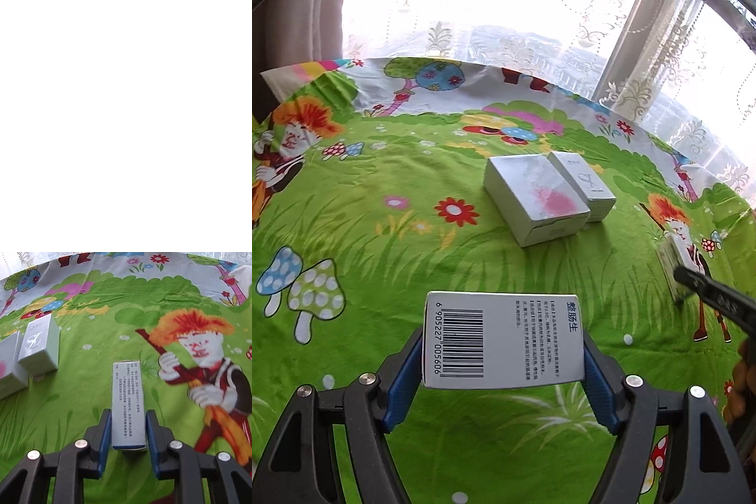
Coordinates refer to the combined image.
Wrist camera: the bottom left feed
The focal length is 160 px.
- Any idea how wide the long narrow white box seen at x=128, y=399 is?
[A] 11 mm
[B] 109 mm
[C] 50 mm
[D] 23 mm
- D
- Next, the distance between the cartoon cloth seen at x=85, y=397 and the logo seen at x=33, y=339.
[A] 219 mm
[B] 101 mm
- B
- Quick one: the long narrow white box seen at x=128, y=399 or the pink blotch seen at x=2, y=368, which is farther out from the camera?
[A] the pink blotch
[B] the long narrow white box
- A
